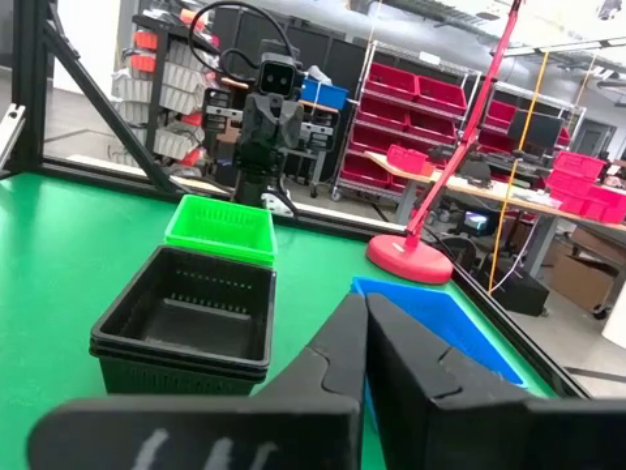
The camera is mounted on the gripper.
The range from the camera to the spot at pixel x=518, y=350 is 52cm.
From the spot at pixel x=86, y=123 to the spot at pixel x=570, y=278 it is 511cm.
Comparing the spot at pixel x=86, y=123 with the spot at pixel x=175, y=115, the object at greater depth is the spot at pixel x=86, y=123.
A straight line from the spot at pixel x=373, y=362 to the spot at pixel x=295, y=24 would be 499cm long.
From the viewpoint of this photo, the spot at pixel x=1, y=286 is 39cm away.
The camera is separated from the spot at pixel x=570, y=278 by 362cm.
